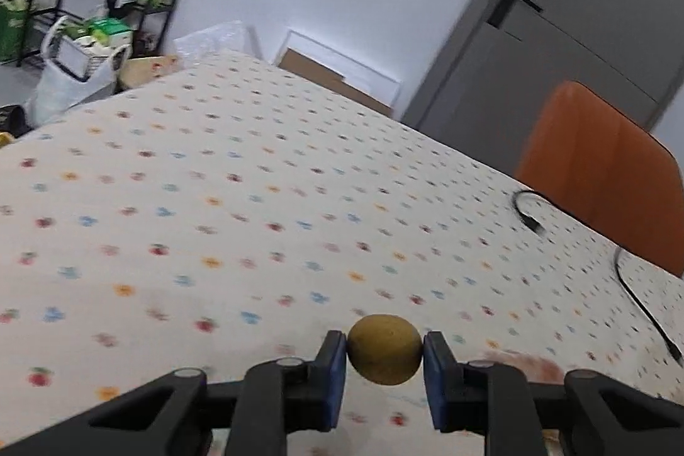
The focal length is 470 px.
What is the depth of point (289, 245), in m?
0.250
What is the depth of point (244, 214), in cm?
25.1
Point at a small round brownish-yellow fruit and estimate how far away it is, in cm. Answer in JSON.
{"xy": [384, 349], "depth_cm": 13.7}
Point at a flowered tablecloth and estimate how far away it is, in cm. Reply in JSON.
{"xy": [172, 220], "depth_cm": 21.6}
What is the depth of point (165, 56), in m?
1.606
